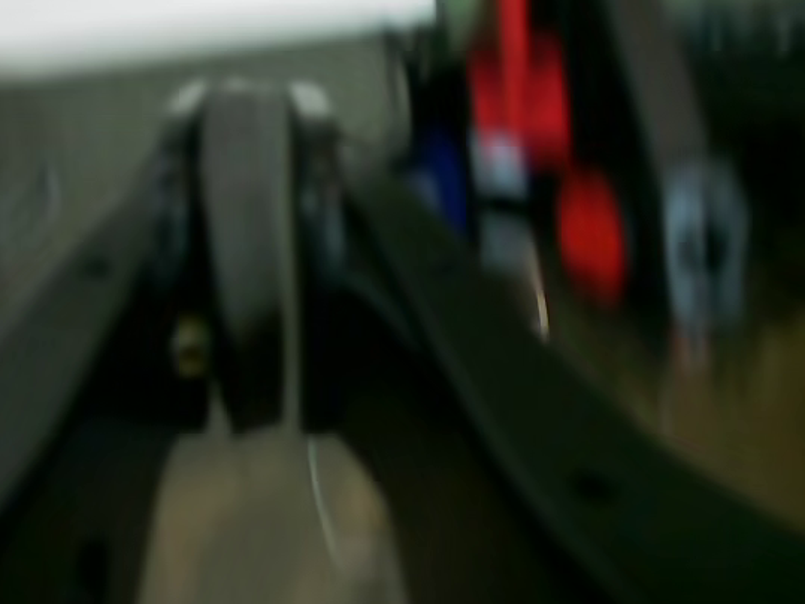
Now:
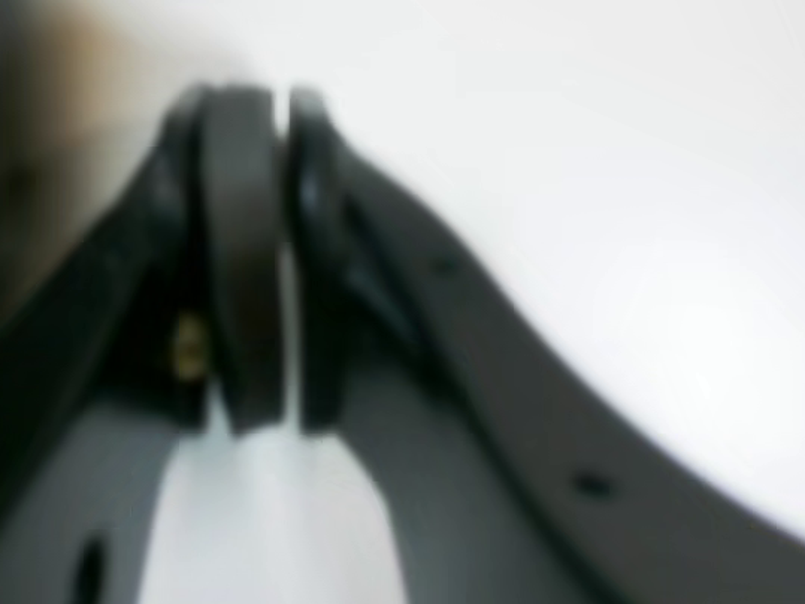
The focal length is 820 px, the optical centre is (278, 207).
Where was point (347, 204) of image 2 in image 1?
on the gripper
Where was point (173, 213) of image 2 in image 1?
on the gripper
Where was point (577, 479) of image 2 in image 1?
on the gripper
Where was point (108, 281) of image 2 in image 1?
on the gripper
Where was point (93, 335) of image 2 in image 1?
on the gripper
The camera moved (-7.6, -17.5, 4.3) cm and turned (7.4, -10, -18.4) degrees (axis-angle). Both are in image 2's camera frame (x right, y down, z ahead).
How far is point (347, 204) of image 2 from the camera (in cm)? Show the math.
Match in image 1: it moves with the camera, so can't triangulate
Estimated depth ≈ 9.4 cm
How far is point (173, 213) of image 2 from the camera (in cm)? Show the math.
Match in image 1: it moves with the camera, so can't triangulate
Estimated depth ≈ 9.4 cm
